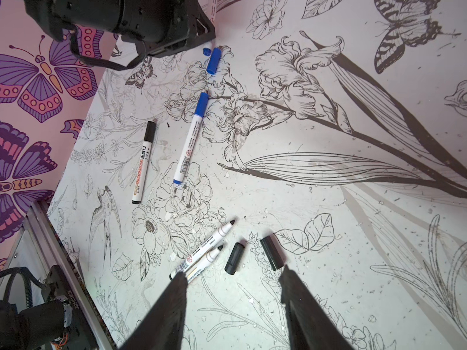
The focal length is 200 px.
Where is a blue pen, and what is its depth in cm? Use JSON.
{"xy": [202, 102], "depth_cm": 30.1}
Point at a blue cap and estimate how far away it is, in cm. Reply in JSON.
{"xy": [216, 54], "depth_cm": 30.8}
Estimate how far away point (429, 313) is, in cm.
16.8
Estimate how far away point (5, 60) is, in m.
0.392
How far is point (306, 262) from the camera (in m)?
0.215
